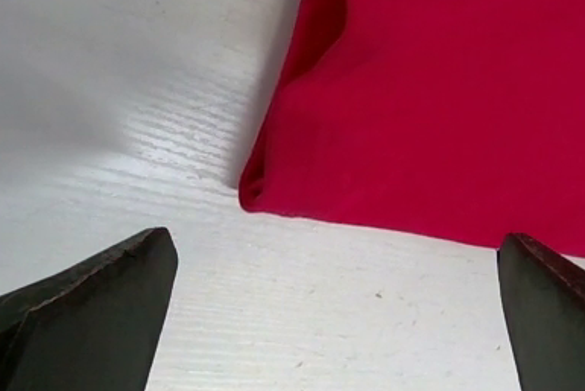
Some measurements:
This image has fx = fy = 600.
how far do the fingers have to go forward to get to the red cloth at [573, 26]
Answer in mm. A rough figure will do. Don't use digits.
One hundred seven millimetres
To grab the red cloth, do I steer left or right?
Right
